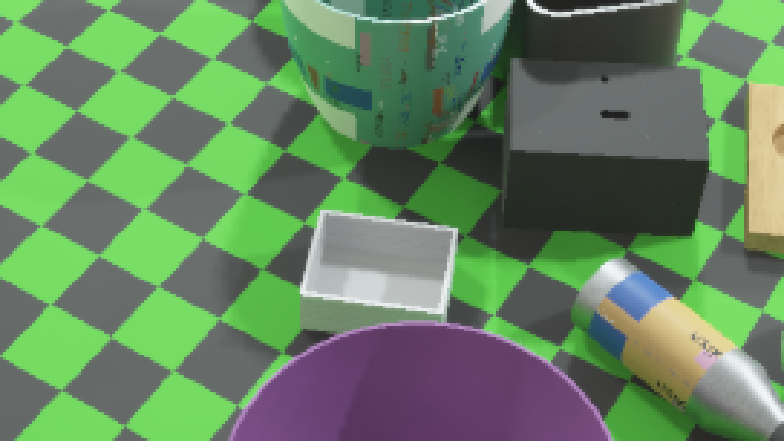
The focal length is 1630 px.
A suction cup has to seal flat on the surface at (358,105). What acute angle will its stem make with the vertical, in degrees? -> 78°
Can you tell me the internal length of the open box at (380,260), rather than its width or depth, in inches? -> 3.3 inches
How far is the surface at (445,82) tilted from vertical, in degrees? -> 8°
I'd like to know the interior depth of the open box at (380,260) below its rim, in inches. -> 1.2 inches
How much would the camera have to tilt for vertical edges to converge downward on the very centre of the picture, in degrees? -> 41°
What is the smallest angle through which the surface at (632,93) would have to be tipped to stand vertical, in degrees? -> 90°
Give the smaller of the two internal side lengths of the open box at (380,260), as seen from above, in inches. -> 2.5 inches
